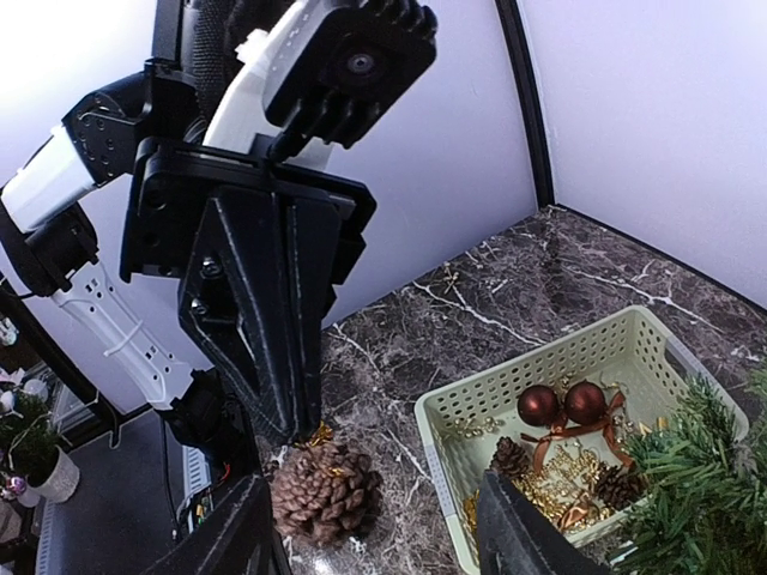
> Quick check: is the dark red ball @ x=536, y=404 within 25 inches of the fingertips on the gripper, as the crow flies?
Yes.
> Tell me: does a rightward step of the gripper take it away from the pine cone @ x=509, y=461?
No.
